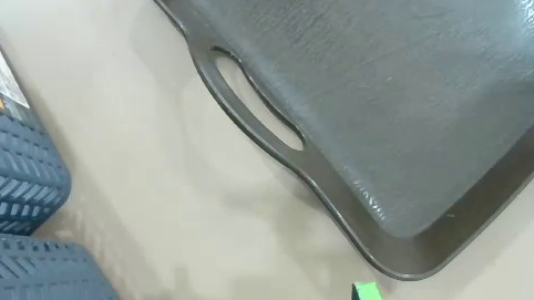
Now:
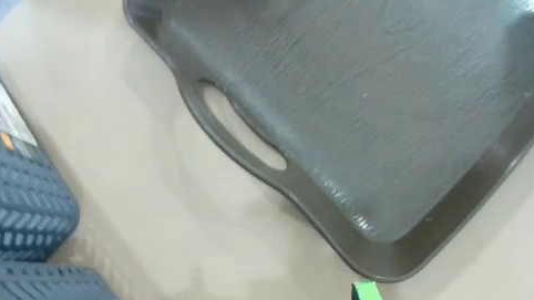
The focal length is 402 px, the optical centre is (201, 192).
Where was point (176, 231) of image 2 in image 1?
[176, 211]
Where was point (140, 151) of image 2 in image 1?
[141, 121]
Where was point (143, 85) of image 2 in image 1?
[150, 51]
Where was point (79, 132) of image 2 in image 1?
[76, 97]
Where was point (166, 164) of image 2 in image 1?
[170, 137]
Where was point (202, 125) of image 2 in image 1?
[215, 94]
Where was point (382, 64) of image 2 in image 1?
[409, 48]
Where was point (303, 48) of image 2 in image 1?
[326, 23]
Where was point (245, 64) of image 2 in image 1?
[263, 36]
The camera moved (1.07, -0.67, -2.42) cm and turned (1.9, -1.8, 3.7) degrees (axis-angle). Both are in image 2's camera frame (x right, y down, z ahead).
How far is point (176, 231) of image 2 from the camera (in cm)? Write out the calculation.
Match in image 1: (176, 211)
Lens distortion: small
Corrected for the turn = (176, 211) rotated by (-1.9, 1.8, -3.7) degrees = (190, 226)
Parallax in x = 190 − 176 = 14 px
Pixels from centre = 190 − 201 = -11 px
Depth = (focal length × move right − pixels from centre × move ahead) ÷ parallax = (402 × 1.07 − (-11) × (-2.42)) ÷ 14 = (430.14 − 26.62) ÷ 14 = 403.52 ÷ 14 = 28.8 cm
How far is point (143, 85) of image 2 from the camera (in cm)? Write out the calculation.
Match in image 1: (150, 51)
Lens distortion: too large to triangulate
Estimated depth ≈ 30.4 cm
